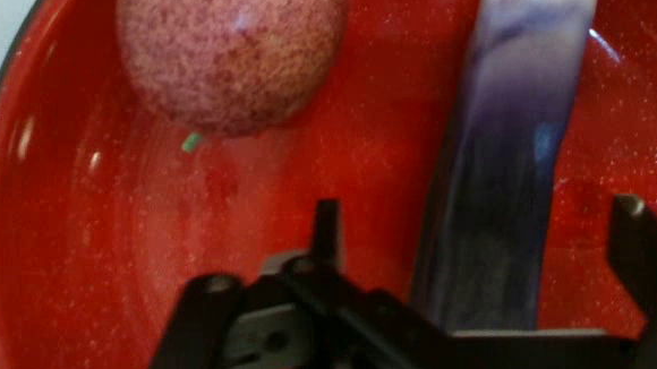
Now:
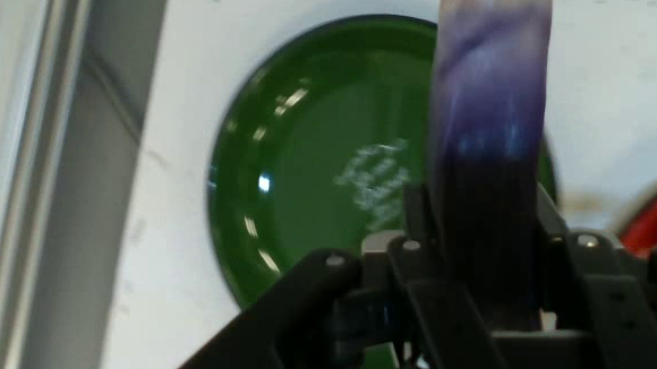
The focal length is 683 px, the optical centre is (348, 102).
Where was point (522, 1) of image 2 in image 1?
moved
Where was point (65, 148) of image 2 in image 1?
out of view
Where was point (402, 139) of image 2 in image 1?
out of view
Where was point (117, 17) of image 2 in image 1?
out of view
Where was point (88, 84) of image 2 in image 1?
out of view
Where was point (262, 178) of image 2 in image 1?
out of view
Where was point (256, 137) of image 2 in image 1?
out of view
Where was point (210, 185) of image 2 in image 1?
out of view
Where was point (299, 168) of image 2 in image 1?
out of view
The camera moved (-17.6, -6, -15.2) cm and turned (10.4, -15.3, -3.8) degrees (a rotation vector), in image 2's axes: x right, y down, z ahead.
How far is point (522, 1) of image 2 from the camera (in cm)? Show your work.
In image 1: it moved, so can't triangulate
Depth ≈ 13.9 cm
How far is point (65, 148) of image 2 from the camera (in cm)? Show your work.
In image 1: out of view, so can't triangulate
Depth ≈ 61.1 cm
